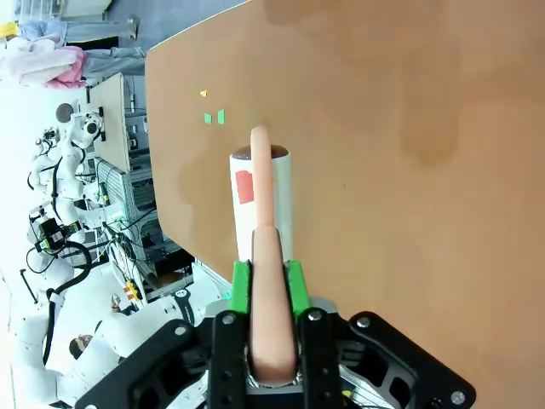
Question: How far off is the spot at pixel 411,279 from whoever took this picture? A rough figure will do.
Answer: about 34 cm

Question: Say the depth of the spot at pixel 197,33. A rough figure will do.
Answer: about 61 cm

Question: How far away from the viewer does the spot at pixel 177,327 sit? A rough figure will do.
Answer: about 11 cm

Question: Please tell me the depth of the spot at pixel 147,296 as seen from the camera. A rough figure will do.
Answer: about 198 cm

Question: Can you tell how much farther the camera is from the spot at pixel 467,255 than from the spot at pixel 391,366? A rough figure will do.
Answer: about 19 cm

